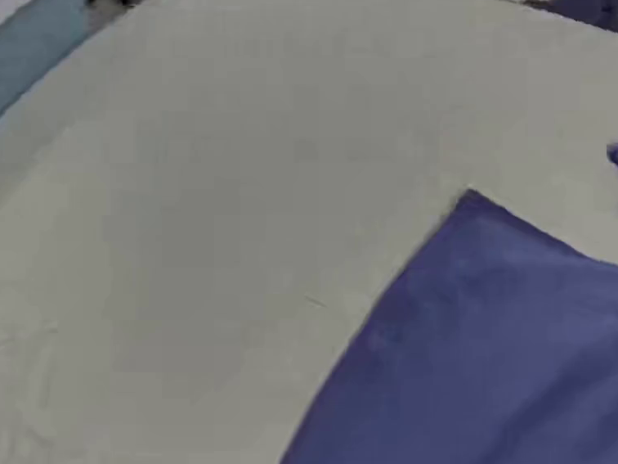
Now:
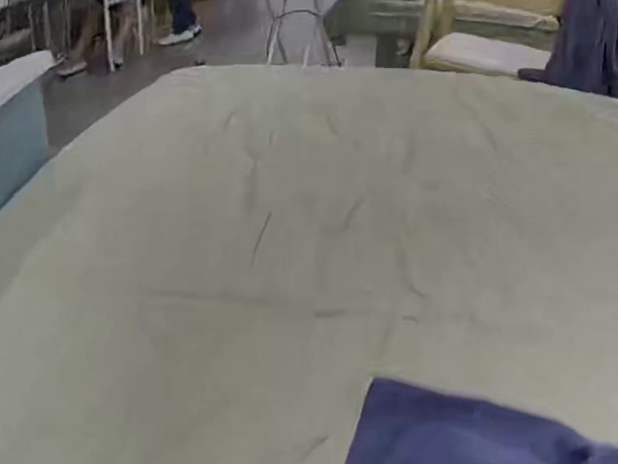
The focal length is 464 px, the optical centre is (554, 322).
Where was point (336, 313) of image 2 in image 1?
[369, 159]
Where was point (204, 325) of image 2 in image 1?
[255, 160]
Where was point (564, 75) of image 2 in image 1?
[568, 8]
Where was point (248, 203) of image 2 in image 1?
[288, 77]
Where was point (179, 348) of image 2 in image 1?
[232, 175]
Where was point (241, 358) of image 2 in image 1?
[288, 184]
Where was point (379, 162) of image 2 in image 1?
[401, 57]
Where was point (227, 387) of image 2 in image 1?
[276, 203]
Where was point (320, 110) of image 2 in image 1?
[346, 12]
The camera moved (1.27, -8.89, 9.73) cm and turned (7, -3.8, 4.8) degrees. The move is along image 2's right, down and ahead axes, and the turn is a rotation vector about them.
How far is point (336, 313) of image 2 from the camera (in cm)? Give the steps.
Match in image 1: (369, 159)
Lens distortion: too large to triangulate
Depth ≈ 36.2 cm
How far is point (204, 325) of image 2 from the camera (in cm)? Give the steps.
Match in image 1: (255, 160)
Lens distortion: too large to triangulate
Depth ≈ 31.8 cm
